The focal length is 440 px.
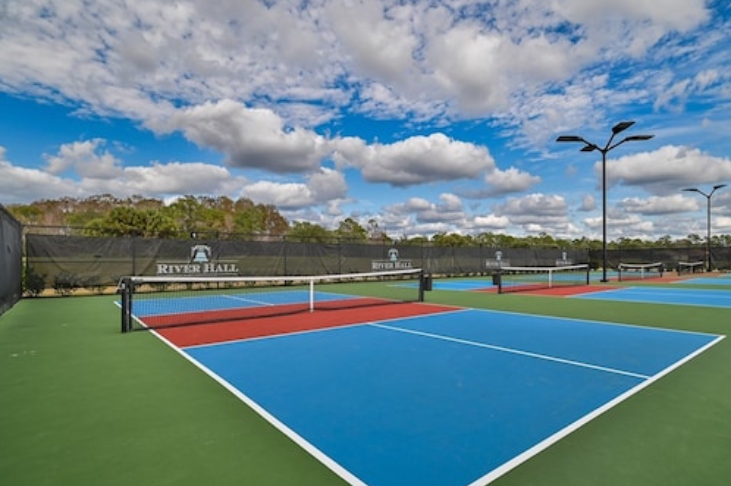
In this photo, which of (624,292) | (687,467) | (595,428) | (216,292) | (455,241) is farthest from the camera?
(455,241)

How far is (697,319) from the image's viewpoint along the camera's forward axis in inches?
347

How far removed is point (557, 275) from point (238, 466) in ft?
103

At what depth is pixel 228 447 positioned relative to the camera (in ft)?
10.9

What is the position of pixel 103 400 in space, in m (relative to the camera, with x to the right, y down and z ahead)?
(-2.62, 1.60, 4.61)

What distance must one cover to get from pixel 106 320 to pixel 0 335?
1908mm

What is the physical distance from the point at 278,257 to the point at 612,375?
18838 mm

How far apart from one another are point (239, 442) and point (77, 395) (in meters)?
2.46

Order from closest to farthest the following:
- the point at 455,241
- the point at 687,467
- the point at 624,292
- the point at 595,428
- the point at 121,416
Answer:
the point at 687,467
the point at 595,428
the point at 121,416
the point at 624,292
the point at 455,241

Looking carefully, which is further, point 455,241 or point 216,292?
point 455,241

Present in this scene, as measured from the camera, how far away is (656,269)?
112ft

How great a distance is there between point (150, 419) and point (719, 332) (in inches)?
351

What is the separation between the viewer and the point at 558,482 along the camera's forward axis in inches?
101

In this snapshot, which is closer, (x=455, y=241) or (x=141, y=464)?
(x=141, y=464)

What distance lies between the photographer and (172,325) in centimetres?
946

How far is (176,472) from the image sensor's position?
2.97 m

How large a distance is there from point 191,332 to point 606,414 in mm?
7285

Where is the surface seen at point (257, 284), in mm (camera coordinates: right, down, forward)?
(-5364, 2154, 22674)

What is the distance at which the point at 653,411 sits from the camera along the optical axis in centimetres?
364

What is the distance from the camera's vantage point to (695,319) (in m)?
8.81

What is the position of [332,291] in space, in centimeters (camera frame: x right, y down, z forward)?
(-131, 208, 1843)

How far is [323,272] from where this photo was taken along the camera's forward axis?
23.5 meters
